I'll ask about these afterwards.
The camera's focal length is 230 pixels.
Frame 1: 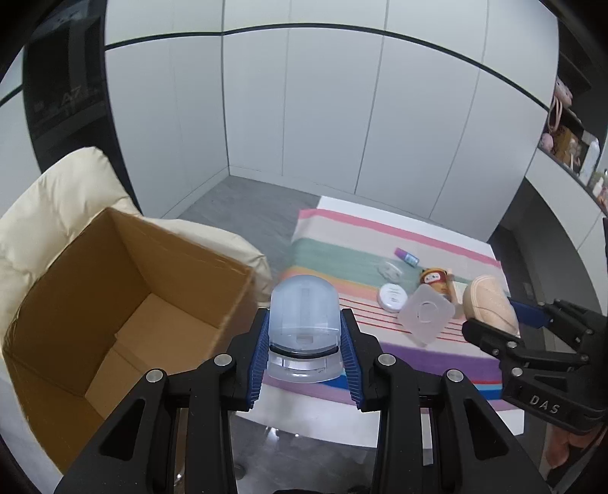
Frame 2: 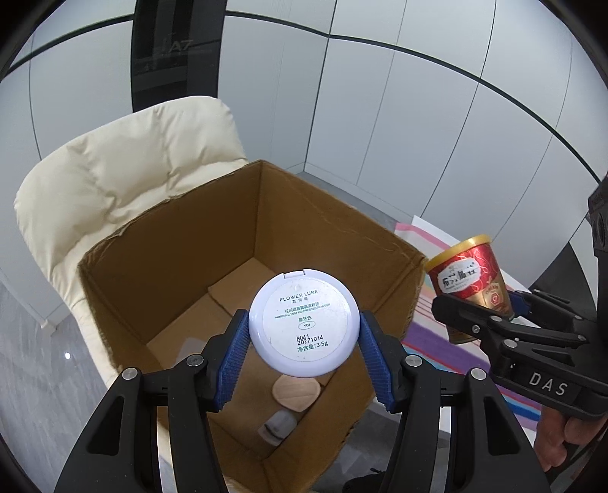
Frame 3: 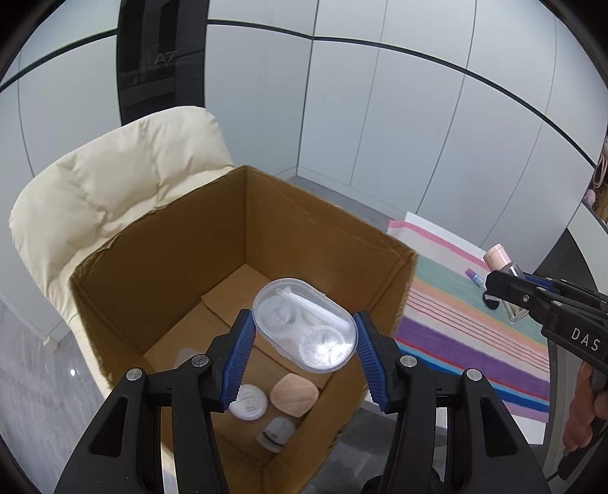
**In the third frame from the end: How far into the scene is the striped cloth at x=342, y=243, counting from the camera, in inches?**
Along the camera's viewing axis, the striped cloth at x=342, y=243 is 19.3 inches out.

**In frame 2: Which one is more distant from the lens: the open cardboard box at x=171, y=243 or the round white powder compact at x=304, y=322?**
Of the pair the open cardboard box at x=171, y=243 and the round white powder compact at x=304, y=322, the one farther out is the open cardboard box.

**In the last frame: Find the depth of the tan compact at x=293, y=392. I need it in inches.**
The tan compact at x=293, y=392 sits 11.7 inches from the camera.

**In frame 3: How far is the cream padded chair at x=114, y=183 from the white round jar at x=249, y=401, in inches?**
As the crow flies, the cream padded chair at x=114, y=183 to the white round jar at x=249, y=401 is 17.4 inches.

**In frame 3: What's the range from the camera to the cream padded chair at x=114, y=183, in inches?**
Relative to the camera, the cream padded chair at x=114, y=183 sits at a depth of 12.5 inches.

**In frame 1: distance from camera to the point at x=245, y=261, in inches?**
The photo places the point at x=245, y=261 at a depth of 15.0 inches.

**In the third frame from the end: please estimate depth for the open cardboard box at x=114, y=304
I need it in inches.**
Measured from the camera, the open cardboard box at x=114, y=304 is 12.3 inches away.

